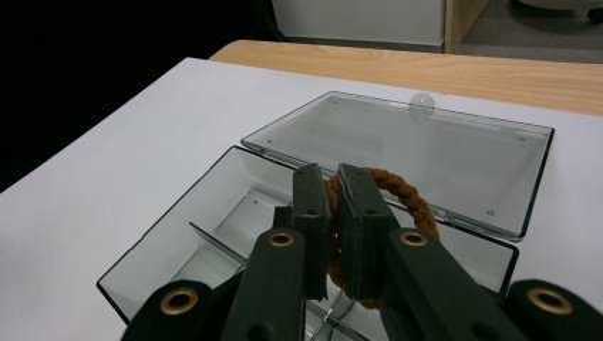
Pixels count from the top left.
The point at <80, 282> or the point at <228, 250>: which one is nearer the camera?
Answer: point at <228, 250>
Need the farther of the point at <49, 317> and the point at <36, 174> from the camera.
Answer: point at <36, 174>
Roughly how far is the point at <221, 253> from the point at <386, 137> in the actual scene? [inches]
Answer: 6.1
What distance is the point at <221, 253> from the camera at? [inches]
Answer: 8.6
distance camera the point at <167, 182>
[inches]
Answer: 11.6
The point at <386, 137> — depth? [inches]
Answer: 9.8
